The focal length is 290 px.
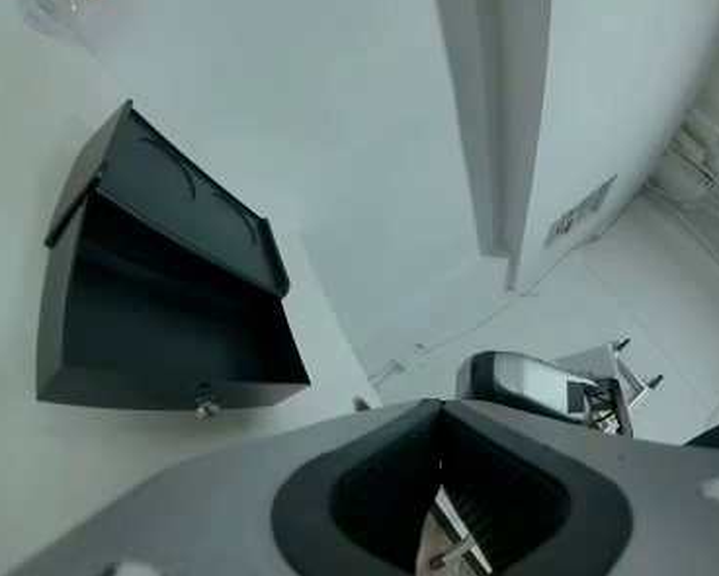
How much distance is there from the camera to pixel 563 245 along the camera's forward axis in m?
1.510

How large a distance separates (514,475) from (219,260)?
0.301 m

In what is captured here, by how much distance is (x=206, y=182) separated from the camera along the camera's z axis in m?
0.337

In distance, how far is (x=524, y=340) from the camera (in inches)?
68.68

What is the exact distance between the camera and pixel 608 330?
59.40 inches

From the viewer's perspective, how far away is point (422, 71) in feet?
1.713

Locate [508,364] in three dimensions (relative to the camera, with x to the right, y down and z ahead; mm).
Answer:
(70, 38, 128)

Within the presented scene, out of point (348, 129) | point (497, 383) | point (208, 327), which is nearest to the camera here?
point (497, 383)

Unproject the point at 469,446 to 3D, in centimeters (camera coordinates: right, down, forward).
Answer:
(3.2, 5.0, 8.2)

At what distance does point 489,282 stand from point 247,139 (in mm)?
1549

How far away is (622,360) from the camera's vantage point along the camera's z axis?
1.425 m

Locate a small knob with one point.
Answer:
[206, 405]

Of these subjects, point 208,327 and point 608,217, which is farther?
point 608,217

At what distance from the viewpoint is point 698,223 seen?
1162mm

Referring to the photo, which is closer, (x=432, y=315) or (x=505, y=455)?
(x=505, y=455)

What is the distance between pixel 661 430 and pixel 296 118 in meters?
2.494

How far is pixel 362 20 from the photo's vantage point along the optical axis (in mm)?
406

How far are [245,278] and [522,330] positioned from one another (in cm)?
189.6
